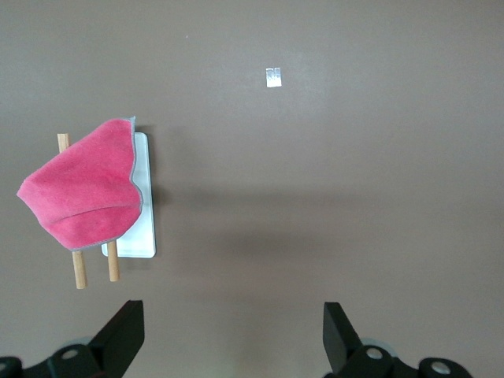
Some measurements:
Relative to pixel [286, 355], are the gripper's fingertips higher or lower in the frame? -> In the frame, the gripper's fingertips appear higher than pixel [286, 355].
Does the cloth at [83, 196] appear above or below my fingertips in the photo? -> The cloth at [83, 196] appears above the fingertips in the photo.
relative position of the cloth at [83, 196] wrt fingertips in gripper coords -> Roughly 23.4 centimetres to the left, 3.3 centimetres up and 27.0 centimetres forward.
